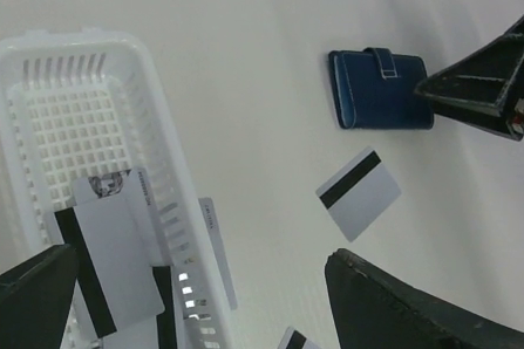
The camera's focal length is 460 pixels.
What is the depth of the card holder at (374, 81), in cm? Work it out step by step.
Physical size: about 7.7 cm
Edge pixels: (380, 48), (382, 129)
Size in the image = sqrt((382 - 380)^2 + (129 - 48)^2) = 81 px
Depth = focal length * physical size / size in the image = 460 * 7.7 / 81 = 43.7 cm
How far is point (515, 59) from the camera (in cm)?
36.8
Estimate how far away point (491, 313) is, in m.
0.43
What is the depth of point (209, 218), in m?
0.34
